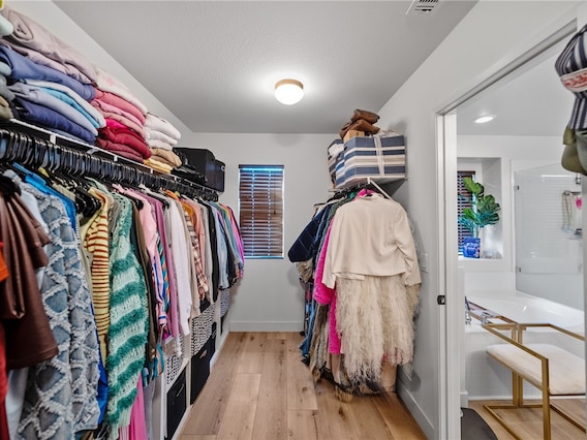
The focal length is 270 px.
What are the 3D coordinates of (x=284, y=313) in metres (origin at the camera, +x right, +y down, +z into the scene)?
(-0.11, 1.17, 3.38)

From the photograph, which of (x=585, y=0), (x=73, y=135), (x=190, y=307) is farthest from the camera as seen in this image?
(x=190, y=307)

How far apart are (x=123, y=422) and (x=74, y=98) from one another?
1.24 m

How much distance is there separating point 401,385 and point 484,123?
2.61 meters

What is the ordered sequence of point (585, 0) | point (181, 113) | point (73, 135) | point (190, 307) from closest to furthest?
point (585, 0) → point (73, 135) → point (190, 307) → point (181, 113)

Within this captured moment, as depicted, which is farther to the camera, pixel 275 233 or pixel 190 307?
pixel 275 233

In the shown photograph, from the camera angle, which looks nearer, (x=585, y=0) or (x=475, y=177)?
(x=585, y=0)

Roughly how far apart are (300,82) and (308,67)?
19 centimetres

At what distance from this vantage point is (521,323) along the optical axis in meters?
2.14

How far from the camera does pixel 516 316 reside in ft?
8.15

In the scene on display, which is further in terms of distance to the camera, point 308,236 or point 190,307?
point 308,236

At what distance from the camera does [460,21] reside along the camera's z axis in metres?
1.42

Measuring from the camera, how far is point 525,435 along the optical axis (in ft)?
6.01

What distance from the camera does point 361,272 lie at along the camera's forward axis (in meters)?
1.81

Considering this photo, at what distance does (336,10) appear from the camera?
134 centimetres

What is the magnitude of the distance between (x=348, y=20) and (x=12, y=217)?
160cm

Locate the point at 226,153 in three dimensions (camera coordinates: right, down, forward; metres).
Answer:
(-0.83, -0.83, 3.38)

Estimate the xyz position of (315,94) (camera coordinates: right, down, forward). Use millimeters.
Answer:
(185, -1050, 2269)

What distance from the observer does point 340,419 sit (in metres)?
1.89

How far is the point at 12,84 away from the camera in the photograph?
87 cm

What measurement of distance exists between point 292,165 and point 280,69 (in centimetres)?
156

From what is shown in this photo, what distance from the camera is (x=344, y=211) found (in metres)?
1.91

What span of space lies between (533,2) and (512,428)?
8.21 ft
